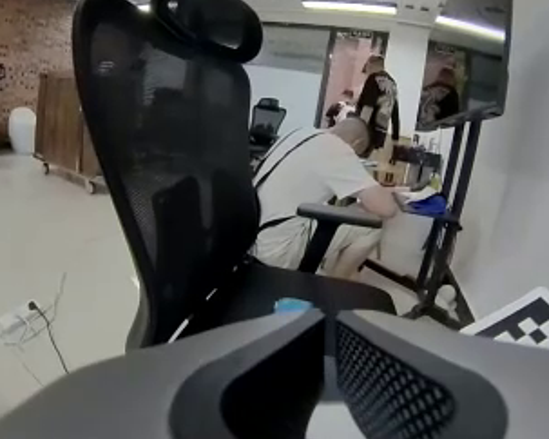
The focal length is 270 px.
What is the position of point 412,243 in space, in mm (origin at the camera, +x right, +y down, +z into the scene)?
(1172, 238, 2176)

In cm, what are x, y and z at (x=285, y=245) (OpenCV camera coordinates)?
(4.5, 11.1, 115.2)

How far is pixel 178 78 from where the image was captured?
1.368 ft

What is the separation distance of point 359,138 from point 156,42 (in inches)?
43.54

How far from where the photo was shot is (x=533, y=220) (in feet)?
2.48

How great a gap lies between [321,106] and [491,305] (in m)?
3.90

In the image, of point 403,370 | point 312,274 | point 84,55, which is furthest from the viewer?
point 312,274

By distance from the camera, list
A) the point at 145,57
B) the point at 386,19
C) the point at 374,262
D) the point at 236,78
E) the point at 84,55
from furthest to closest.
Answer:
1. the point at 386,19
2. the point at 374,262
3. the point at 236,78
4. the point at 145,57
5. the point at 84,55

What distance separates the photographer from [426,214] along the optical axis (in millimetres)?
995

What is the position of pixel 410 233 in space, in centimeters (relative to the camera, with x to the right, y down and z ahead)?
(118.4, 14.5, 222.6)

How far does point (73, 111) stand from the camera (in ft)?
6.94

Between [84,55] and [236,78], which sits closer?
[84,55]

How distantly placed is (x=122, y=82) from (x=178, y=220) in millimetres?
224

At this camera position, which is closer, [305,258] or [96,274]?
[305,258]

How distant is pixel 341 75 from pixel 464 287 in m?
3.76

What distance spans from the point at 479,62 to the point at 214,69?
2.611 feet

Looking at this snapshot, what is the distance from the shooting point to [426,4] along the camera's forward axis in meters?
2.67

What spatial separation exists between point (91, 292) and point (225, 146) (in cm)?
110.5

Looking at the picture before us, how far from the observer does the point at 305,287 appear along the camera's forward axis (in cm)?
72.3

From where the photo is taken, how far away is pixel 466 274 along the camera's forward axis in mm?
1276

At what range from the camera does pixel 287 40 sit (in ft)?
13.24

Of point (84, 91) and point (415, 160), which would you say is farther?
point (415, 160)

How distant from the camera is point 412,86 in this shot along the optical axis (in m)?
3.35
